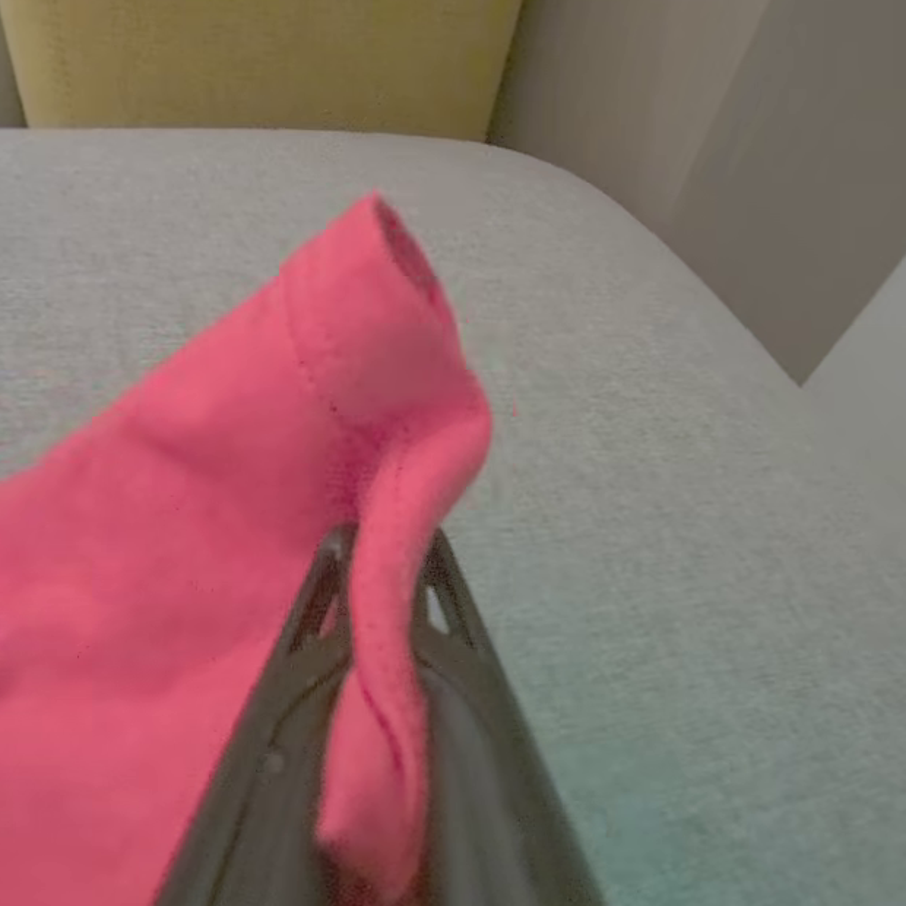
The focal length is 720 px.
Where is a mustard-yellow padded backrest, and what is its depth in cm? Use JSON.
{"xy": [200, 13], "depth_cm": 38.1}
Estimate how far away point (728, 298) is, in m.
0.479
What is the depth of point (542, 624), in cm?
17.5
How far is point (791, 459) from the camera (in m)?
0.236
